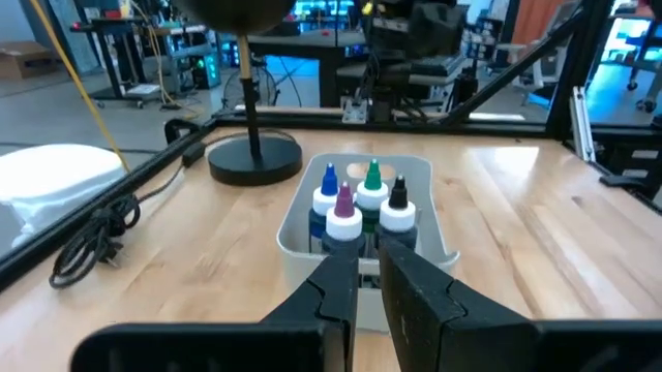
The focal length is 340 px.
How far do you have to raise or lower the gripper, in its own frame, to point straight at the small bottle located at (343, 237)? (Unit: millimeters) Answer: Go 65 mm down.
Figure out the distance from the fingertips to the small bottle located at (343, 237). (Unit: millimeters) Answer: 144 mm, roughly.
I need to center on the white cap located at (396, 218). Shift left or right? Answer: Right.
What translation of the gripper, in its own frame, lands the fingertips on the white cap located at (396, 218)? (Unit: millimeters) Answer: Move 38 mm right, 55 mm down and 140 mm forward.
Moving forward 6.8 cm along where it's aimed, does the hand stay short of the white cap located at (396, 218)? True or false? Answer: True
